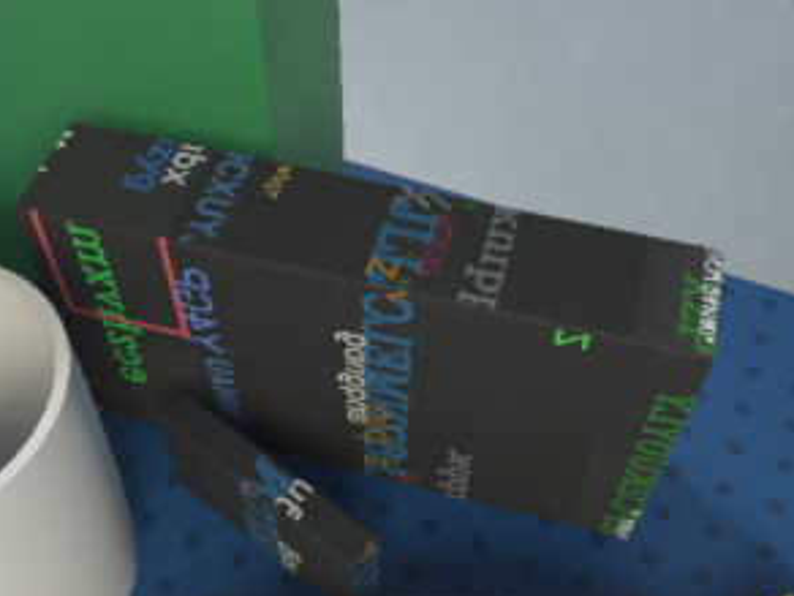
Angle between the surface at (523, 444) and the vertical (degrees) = 0
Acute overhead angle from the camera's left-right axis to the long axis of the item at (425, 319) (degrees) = 15
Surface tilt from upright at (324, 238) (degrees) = 90
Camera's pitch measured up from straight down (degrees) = 39
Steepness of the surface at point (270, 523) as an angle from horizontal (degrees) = 89
